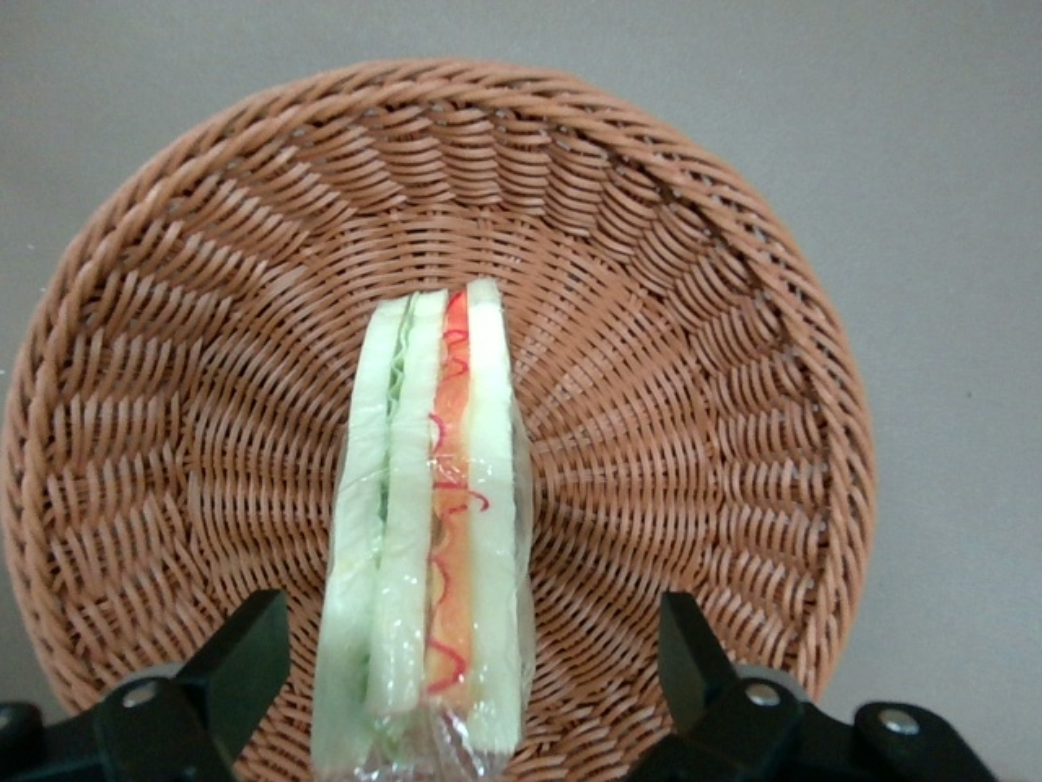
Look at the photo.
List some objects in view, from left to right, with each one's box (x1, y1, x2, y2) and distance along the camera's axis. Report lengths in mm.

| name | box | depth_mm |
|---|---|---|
| brown wicker basket | [2, 60, 874, 780] | 251 |
| wrapped sandwich | [313, 279, 534, 780] | 146 |

